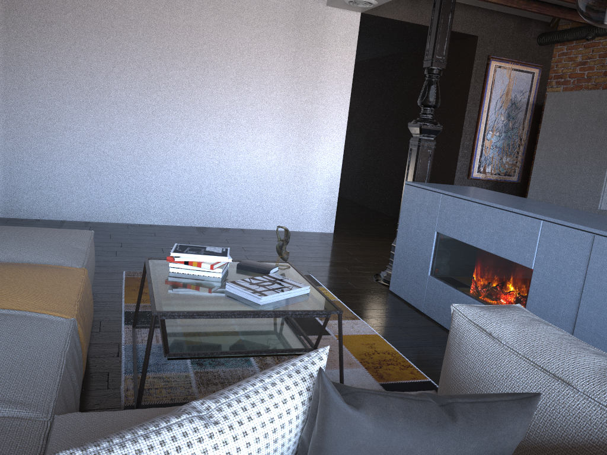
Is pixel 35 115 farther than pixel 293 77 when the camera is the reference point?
No

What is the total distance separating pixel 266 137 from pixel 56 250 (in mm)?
3202

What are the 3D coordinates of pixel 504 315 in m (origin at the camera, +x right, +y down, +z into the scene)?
(0.59, 0.25, 1.53)

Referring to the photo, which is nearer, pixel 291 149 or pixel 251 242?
pixel 251 242

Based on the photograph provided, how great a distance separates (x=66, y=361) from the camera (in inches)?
63.4

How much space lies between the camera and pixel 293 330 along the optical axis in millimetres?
2459

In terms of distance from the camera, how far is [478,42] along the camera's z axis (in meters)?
6.13

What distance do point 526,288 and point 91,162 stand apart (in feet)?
13.5

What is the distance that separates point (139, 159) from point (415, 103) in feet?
13.1

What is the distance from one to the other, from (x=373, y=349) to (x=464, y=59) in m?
4.71

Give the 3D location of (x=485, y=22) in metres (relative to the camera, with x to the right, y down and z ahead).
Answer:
(2.11, -2.42, 6.10)

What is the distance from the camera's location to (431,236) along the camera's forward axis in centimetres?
347

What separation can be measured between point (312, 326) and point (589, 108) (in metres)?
3.82

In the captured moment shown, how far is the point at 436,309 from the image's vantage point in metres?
3.37

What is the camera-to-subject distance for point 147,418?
4.28 feet

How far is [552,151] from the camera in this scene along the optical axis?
217 inches

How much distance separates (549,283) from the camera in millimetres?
2504

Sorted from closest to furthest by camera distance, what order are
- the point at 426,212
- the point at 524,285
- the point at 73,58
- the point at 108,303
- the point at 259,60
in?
the point at 524,285 → the point at 108,303 → the point at 426,212 → the point at 73,58 → the point at 259,60

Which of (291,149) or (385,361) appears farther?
(291,149)

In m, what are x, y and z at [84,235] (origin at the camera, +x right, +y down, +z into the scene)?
(-1.32, 0.03, 3.16)

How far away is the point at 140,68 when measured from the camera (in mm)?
5057

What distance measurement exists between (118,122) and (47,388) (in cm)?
413

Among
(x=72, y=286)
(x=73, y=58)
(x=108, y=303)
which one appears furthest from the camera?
(x=73, y=58)
